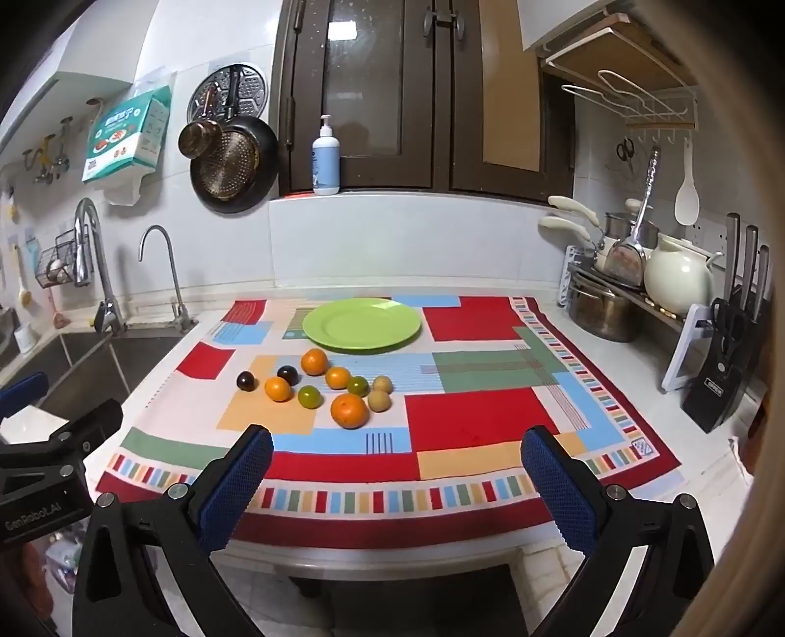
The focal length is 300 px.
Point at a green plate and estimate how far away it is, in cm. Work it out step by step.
Pixel: (347, 324)
Edges: (302, 323), (420, 323)
Apparent size = 420 - 302 = 118 px
Physical size ≈ 21.8 cm
Distance from the camera = focal length * physical size / apparent size = 300 * 21.8 / 118 = 55.4 cm
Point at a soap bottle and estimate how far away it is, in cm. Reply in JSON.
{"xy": [325, 151], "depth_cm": 53.5}
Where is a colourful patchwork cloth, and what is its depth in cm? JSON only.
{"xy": [431, 472], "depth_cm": 28.3}
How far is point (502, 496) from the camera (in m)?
0.250
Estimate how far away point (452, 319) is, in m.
0.612
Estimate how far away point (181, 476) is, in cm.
24.0
